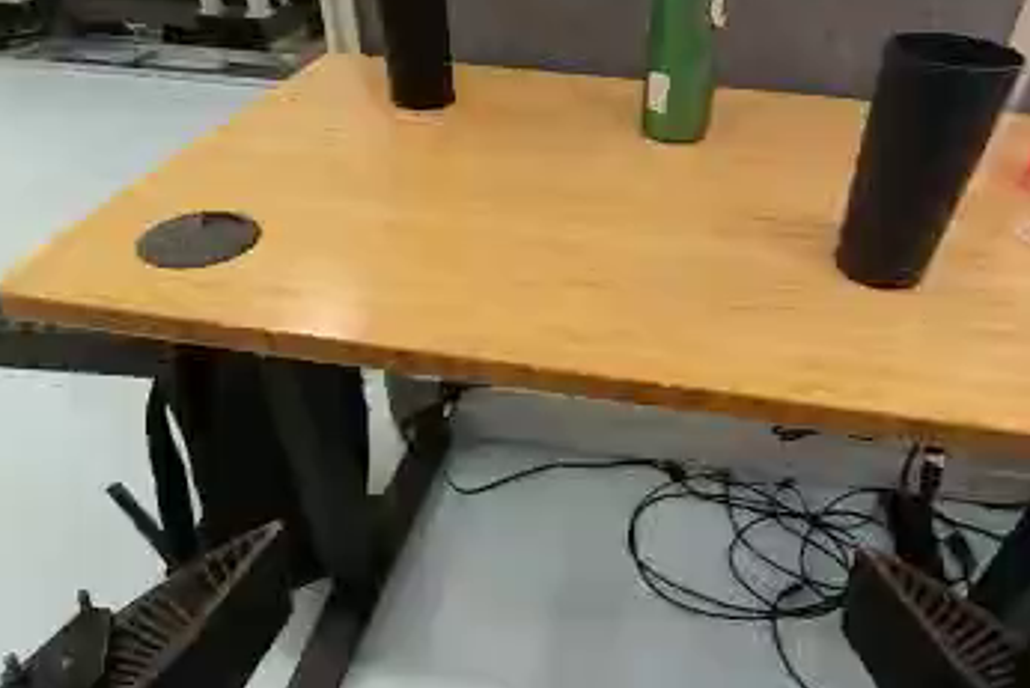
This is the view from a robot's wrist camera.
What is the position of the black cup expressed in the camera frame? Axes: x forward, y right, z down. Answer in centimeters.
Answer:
46.1, 23.6, -15.3
